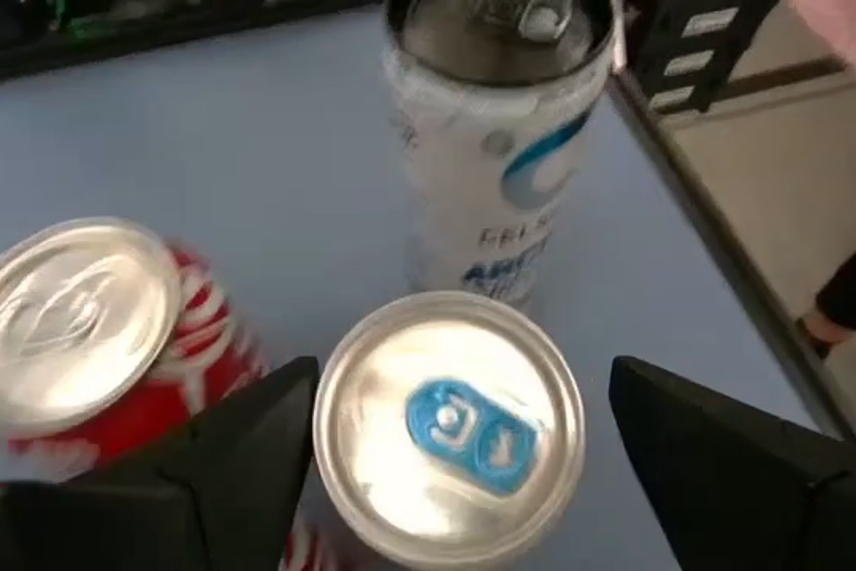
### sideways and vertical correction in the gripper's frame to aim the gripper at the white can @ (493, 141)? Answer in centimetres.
0.8 right / 4.6 up

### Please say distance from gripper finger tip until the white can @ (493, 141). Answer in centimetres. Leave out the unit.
6.0

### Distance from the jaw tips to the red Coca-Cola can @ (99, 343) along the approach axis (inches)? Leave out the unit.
0.4

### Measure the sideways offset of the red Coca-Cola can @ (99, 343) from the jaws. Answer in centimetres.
8.4 left

